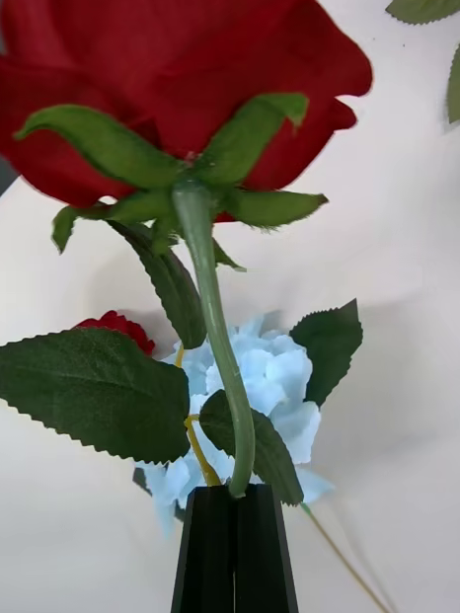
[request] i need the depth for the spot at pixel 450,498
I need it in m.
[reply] 0.271 m.
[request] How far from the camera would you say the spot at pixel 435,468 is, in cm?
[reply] 27.2 cm.
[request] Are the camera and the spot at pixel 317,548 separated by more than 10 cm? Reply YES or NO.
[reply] YES.
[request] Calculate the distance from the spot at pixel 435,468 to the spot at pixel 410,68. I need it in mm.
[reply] 265 mm.
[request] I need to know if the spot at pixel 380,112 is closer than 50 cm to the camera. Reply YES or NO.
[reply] YES.
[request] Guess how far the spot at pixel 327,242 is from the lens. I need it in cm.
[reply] 27.4 cm.
